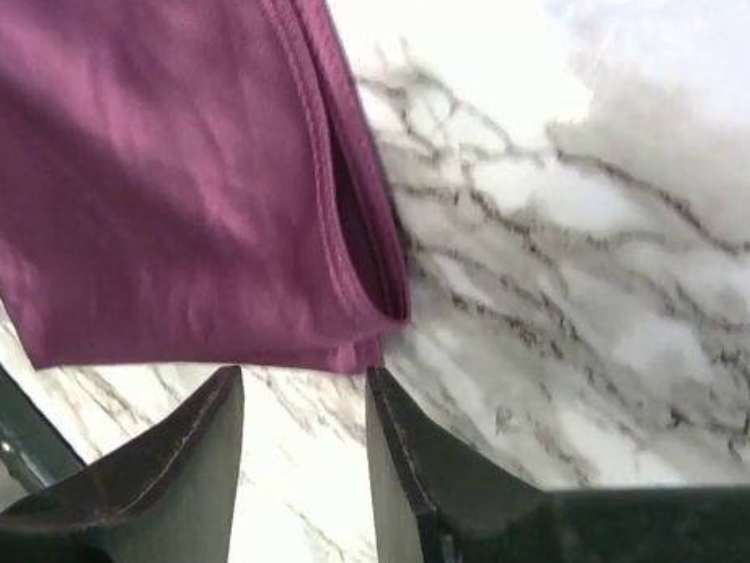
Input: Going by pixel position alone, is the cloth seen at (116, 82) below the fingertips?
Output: No
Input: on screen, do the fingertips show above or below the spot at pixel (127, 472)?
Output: Above
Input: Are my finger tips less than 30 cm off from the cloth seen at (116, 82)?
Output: Yes
